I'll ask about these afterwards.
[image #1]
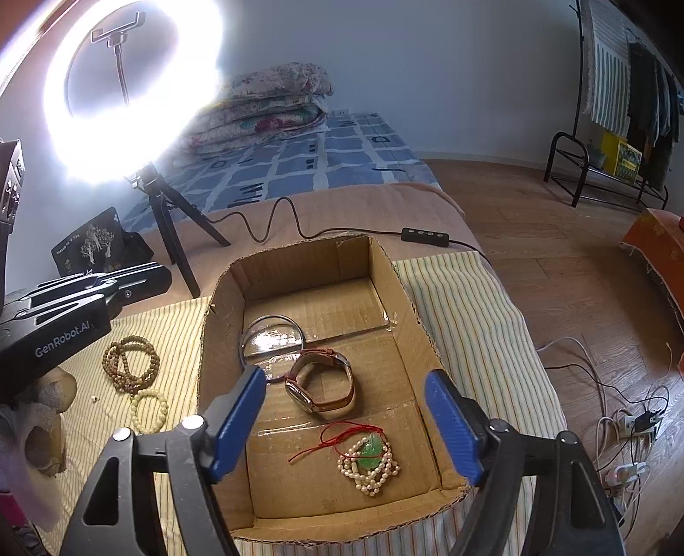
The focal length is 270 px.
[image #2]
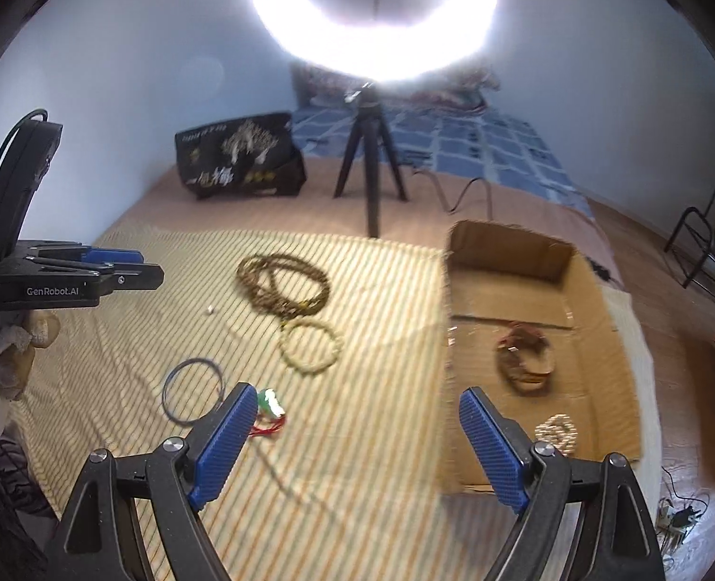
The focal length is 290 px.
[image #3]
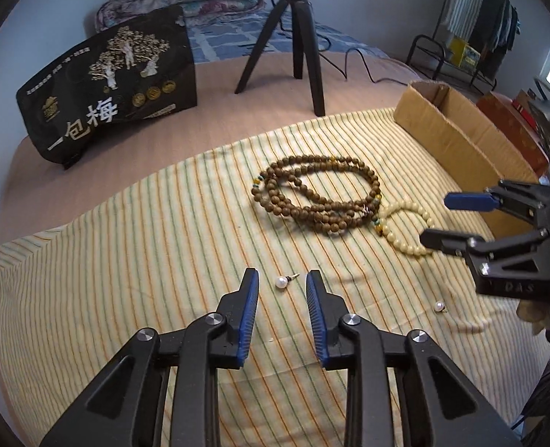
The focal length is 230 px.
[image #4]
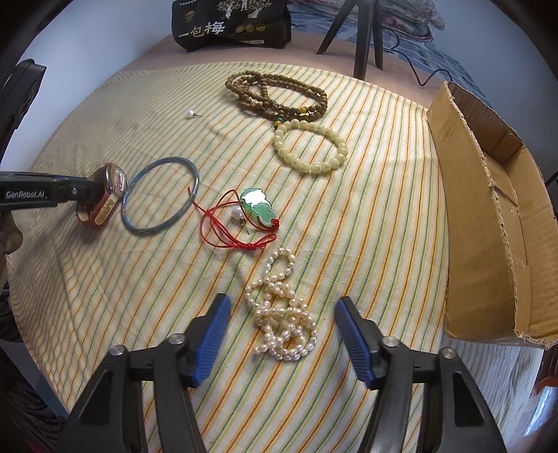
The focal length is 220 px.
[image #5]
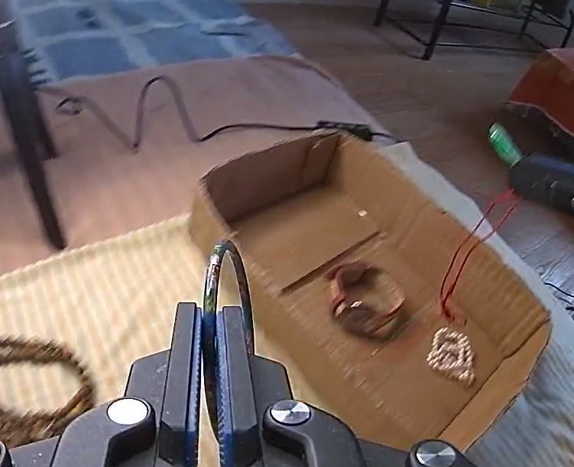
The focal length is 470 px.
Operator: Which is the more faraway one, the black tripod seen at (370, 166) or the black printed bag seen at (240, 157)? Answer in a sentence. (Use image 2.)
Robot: Of the two, the black tripod seen at (370, 166) and the black printed bag seen at (240, 157), the farther is the black printed bag.
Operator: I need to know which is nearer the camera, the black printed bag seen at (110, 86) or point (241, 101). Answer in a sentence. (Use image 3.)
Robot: When the black printed bag seen at (110, 86) and point (241, 101) are compared by distance to the camera, the closer is the black printed bag seen at (110, 86).
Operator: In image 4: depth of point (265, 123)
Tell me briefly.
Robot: The scene depth at point (265, 123) is 17.1 cm.
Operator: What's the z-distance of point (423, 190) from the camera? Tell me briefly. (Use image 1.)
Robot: Point (423, 190) appears at a camera distance of 49.6 cm.
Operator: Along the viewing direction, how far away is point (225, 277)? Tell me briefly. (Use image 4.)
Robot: Looking through the camera, point (225, 277) is about 12.2 cm away.
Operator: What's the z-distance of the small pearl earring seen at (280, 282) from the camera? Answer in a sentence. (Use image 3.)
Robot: From the lens, the small pearl earring seen at (280, 282) is about 15.2 cm away.
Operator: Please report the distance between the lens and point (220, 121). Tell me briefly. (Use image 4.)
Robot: Point (220, 121) sits 17.2 cm from the camera.
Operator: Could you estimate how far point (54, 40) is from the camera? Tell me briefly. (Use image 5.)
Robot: The distance between the lens and point (54, 40) is 59.5 cm.
